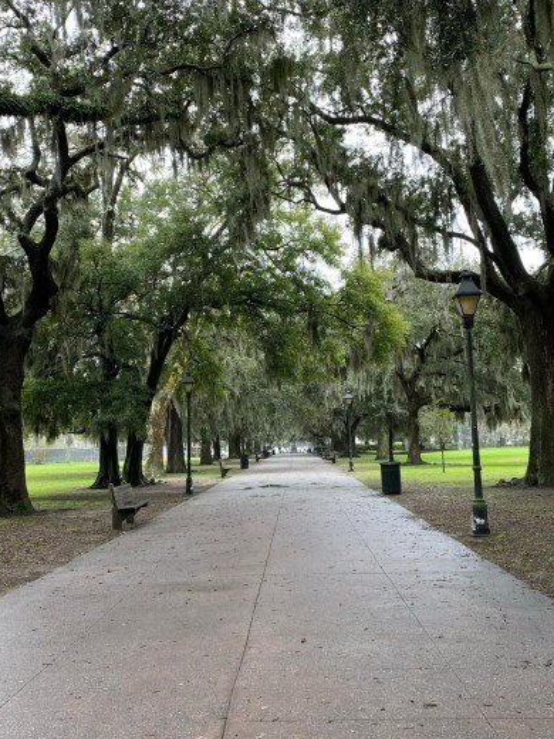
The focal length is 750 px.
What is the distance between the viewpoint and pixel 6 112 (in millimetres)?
11526

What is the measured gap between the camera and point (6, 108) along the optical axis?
11.4 meters

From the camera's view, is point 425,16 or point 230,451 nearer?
point 425,16

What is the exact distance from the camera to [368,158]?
16.3m

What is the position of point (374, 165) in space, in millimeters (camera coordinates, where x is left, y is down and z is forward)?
(-2115, -4435, 16322)

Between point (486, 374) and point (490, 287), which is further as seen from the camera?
point (486, 374)

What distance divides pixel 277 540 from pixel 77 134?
36.5ft

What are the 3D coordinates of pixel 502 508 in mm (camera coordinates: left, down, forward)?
(-4510, 2769, 15138)

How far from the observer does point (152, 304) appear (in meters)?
21.7

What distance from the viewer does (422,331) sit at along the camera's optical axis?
33.9 m

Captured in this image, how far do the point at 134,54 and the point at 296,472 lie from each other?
24.7m

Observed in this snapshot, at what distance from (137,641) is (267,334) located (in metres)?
17.9

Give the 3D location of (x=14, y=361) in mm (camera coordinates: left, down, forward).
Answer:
(6119, -189, 17626)

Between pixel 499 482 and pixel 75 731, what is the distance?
19.6 m

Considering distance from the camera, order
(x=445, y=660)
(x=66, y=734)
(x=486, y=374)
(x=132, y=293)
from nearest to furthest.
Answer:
(x=66, y=734)
(x=445, y=660)
(x=132, y=293)
(x=486, y=374)

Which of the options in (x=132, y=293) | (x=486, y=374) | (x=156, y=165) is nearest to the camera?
(x=156, y=165)

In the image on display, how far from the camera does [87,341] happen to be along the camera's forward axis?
77.9 feet

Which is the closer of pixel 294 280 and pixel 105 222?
pixel 105 222

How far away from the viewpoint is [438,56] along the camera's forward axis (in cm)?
906

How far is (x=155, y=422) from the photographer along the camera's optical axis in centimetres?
3132

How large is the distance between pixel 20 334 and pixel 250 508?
6.75m

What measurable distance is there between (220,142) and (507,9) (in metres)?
5.82

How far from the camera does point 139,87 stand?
506 inches
